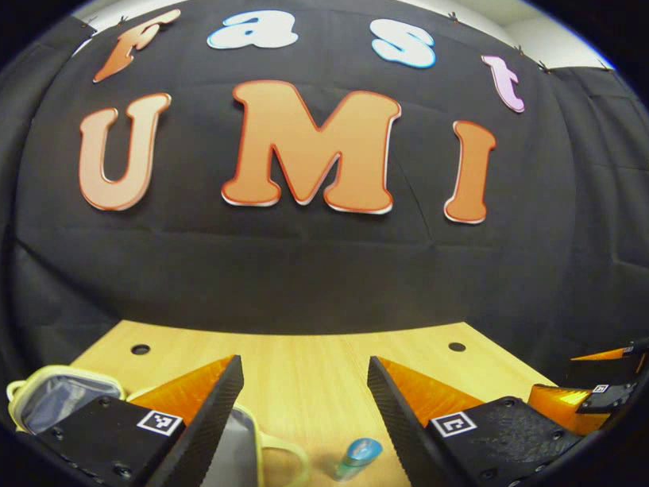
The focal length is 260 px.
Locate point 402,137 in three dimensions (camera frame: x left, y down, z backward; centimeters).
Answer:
(-18.9, -28.6, -54.0)

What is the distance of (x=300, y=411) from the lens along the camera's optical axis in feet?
1.289

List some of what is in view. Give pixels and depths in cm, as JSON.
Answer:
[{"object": "table", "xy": [308, 365], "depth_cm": 55.5}]

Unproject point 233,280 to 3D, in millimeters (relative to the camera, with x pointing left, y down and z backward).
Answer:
(223, 104, -588)

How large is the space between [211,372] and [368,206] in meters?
0.518

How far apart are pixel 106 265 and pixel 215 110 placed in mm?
552

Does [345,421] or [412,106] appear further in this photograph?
[412,106]

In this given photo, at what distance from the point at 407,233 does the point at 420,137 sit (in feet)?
0.909

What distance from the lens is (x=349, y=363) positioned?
1.872 ft

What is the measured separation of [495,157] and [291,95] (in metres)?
0.587

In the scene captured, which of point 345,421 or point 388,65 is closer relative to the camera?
point 345,421

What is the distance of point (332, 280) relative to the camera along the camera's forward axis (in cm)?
62.8

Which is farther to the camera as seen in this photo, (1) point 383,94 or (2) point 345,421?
(1) point 383,94

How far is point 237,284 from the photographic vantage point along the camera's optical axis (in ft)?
1.949

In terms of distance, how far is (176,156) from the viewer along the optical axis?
18.56 inches

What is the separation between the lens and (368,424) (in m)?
0.356

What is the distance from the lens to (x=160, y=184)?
0.480 meters

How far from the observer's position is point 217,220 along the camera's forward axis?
0.532m
